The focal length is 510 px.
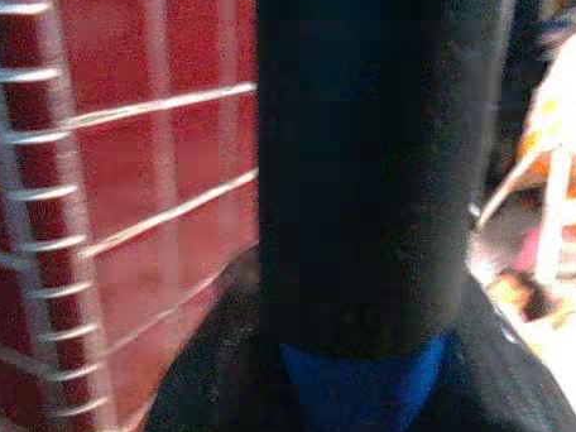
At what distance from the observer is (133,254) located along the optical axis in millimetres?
204

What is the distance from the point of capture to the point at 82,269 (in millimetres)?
182

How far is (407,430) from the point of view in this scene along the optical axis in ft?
0.204

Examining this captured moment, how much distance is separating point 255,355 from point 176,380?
0.033 feet

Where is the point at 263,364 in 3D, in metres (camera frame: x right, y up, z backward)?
(-0.003, -0.018, -0.062)

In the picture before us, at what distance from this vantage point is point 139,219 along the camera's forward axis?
0.667ft

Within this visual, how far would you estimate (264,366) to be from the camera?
0.061m

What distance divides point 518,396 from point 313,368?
23 mm

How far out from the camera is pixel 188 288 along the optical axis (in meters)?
0.244

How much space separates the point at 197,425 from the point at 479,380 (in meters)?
0.032

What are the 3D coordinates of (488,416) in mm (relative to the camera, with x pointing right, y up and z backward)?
(22, -22, -56)

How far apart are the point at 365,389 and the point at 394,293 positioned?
1.3 centimetres

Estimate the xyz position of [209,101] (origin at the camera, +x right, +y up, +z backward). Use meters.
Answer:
(-0.033, 0.049, -0.223)

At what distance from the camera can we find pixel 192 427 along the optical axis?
0.057 metres

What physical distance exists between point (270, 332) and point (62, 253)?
13.5 centimetres

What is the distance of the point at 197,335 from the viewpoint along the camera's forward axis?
0.067 metres

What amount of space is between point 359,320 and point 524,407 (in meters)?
0.022

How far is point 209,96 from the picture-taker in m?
0.222
